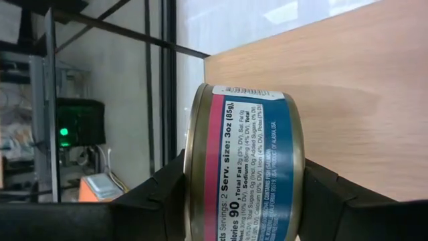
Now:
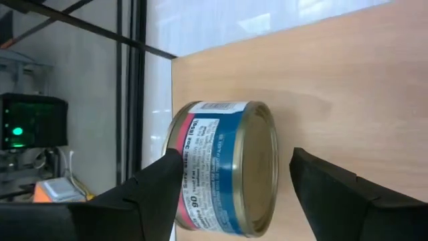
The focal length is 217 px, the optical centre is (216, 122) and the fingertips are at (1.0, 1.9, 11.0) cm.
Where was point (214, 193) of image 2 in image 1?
[267, 196]
